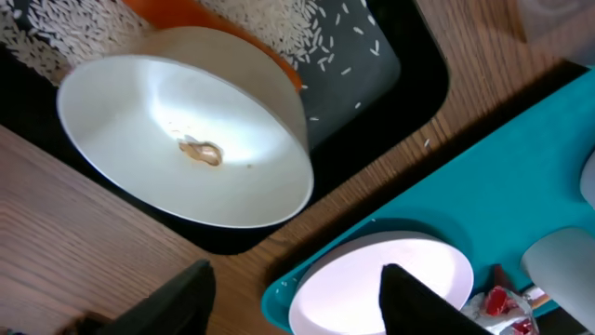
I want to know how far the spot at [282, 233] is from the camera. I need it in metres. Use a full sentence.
From the lens, the spot at [282, 233] is about 0.26 m away.

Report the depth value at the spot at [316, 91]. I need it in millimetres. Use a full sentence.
In camera coordinates, the spot at [316, 91] has a depth of 196 mm.

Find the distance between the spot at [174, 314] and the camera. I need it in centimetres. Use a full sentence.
The spot at [174, 314] is at a depth of 7 cm.

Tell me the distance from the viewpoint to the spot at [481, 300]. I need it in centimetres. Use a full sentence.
The spot at [481, 300] is at a depth of 33 cm.

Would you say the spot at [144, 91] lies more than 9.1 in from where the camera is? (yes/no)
No.

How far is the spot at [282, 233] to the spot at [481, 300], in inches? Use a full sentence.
The real-world distance between the spot at [282, 233] and the spot at [481, 300] is approximately 10 in.

